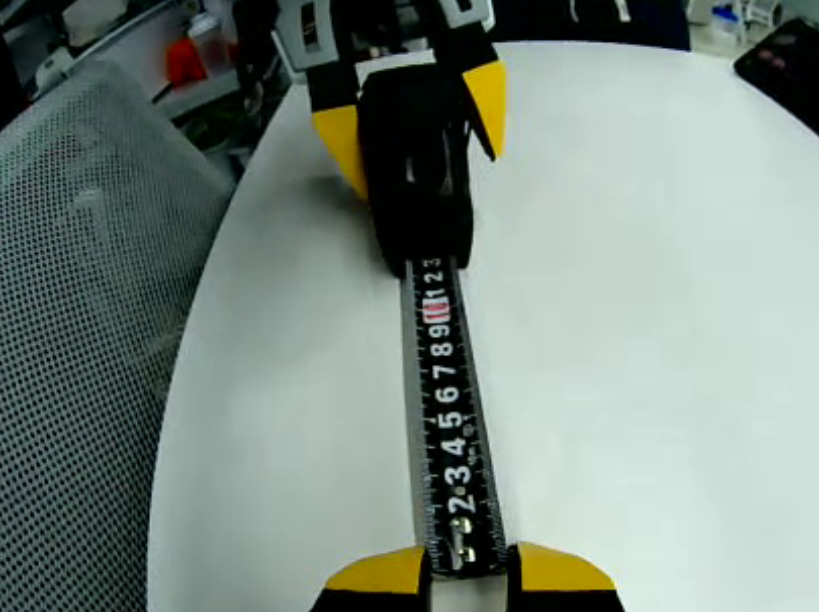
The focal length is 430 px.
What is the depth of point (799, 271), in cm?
18.0
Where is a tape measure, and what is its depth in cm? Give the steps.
Location: (449, 433)
Edges: (412, 424), (482, 412)
Apparent size = √((482 - 412)² + (424 - 412)²) = 71 px
True size ≈ 2.5 cm
Depth = focal length × true size / apparent size = 430 × 2.5 / 71 = 15.1 cm
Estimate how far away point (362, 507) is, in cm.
13.3
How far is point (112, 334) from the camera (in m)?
0.176
